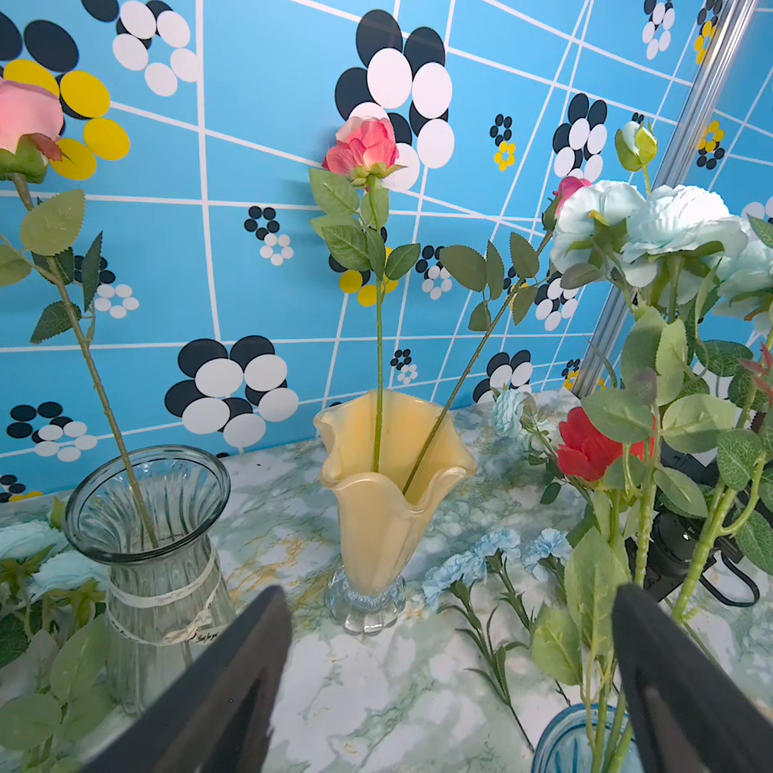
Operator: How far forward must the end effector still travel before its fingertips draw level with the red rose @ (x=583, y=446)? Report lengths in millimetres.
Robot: 196mm
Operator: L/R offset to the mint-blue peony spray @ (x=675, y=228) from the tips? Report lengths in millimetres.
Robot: 135mm to the right
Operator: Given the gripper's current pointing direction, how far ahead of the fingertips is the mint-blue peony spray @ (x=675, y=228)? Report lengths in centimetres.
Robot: 19.5cm
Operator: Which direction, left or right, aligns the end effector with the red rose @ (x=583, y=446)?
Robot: right
